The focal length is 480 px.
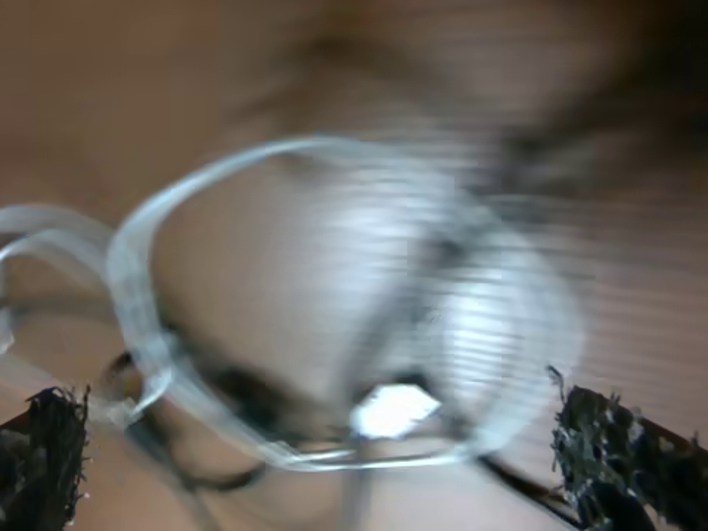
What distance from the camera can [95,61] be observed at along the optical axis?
12.7 centimetres

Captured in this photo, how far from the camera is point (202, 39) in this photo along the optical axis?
0.386ft

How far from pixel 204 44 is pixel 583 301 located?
0.388 ft

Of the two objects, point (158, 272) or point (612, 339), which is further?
point (158, 272)

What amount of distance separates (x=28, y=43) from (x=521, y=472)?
0.206 meters

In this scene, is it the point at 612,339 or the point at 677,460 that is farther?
the point at 612,339

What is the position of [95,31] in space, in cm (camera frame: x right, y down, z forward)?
(-7.0, -6.4, 12.3)

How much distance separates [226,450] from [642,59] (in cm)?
19.8

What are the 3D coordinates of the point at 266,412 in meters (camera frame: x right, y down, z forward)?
(-0.035, 0.058, 0.186)

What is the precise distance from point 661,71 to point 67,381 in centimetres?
24.4

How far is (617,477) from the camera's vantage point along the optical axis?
7.6cm

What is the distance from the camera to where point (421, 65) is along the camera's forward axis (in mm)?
110

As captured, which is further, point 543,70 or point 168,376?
point 168,376

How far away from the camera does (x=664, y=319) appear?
5.04 inches

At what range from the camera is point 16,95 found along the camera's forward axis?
139mm

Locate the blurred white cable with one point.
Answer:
(282, 295)

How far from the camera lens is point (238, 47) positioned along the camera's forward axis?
0.383ft

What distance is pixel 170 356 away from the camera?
0.183 meters
